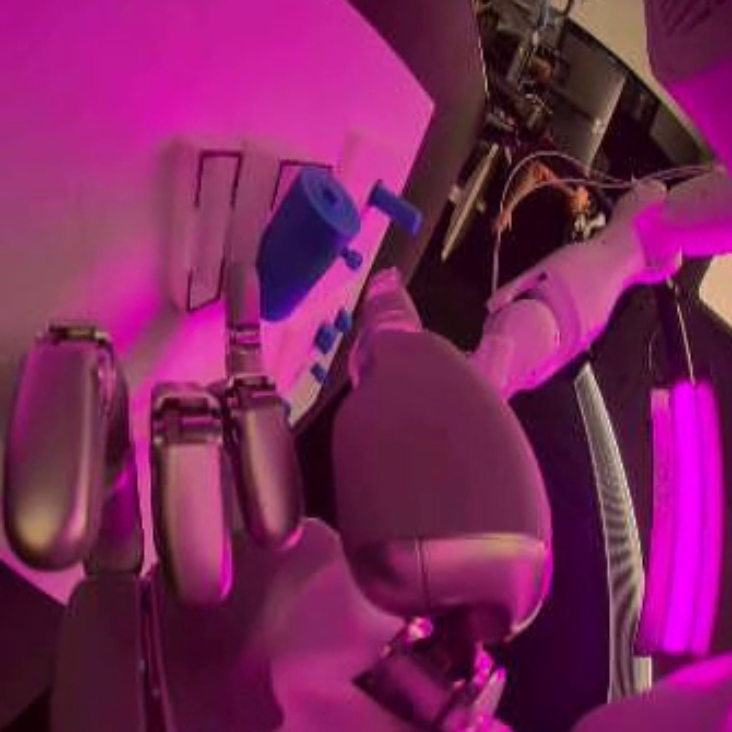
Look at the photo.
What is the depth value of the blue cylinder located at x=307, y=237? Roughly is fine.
11 cm.
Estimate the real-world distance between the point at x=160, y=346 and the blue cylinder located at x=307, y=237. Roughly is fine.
8 cm.
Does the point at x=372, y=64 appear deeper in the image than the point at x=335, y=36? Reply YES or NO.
YES.
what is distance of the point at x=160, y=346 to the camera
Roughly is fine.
11 cm.
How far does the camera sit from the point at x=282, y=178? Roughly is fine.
11 cm.
